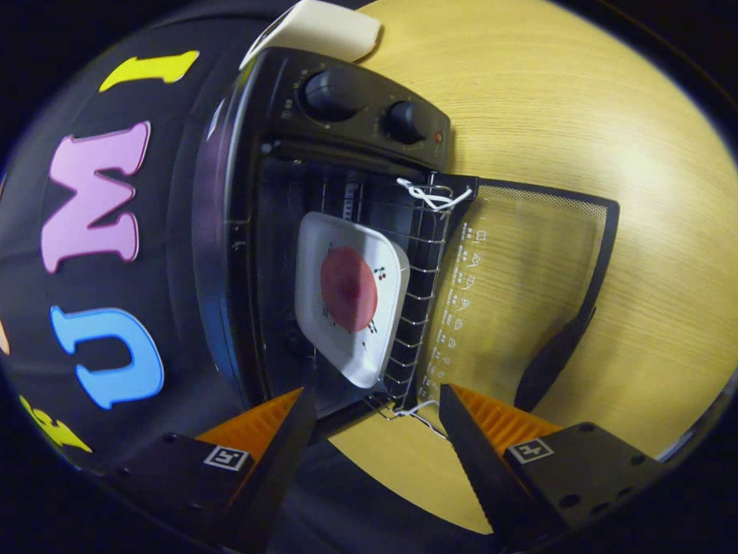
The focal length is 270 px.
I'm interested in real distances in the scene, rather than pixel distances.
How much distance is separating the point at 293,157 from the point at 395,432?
389mm

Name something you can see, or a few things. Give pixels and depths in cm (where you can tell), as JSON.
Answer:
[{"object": "white square plate", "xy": [350, 294], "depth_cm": 21.5}, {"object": "black cloth wall", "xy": [92, 347]}, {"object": "black toaster oven", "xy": [305, 125], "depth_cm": 11.4}, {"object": "wire rack", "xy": [418, 306]}, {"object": "light wooden table", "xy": [622, 143]}]

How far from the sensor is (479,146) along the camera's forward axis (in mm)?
209

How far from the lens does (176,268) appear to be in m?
0.518

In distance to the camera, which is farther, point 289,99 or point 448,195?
point 448,195

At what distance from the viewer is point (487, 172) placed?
0.695 ft

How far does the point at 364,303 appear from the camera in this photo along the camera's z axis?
0.668 feet

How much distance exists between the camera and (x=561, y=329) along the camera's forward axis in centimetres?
17.9

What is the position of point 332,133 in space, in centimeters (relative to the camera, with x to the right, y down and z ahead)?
(-2.0, -8.9, 12.4)

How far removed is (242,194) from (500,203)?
200 mm

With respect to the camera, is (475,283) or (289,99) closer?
(289,99)

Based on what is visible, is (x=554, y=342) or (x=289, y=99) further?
(x=554, y=342)

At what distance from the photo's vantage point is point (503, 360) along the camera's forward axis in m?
0.220

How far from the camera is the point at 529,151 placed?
177 millimetres

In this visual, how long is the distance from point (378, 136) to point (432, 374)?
27.5cm

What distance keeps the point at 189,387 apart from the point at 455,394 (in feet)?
2.470

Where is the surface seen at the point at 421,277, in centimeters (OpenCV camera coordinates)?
(4.0, 0.0, 20.3)

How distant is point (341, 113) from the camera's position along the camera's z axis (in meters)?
0.121
